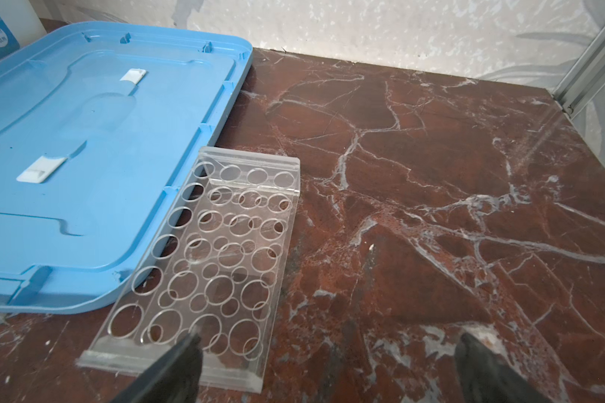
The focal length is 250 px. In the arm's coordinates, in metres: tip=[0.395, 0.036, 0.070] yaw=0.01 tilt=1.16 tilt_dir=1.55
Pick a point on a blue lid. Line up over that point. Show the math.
Blue lid: at (66, 231)
Where the gripper would land: (315, 372)
Error right in the image ≈ -0.173 m
Error up in the image ≈ 0.077 m
Image right, in the arm's axes = (cos(yaw), sin(yaw)) = (cos(0.01), sin(0.01)) = (1.000, 0.010)
Image up, in the arm's axes = (-sin(yaw), cos(yaw)) = (-0.010, 1.000)
Move = error right × image right + error up × image up = -0.173 × (1.000, 0.010) + 0.077 × (-0.010, 1.000) = (-0.174, 0.075) m
New position = tip + move = (0.395, 0.036) + (-0.174, 0.075) = (0.221, 0.111) m
Length of the move = √((-0.174)² + 0.075²) = 0.189 m
Lined up to begin with (within 0.02 m)? 0.189 ≥ 0.02, so no
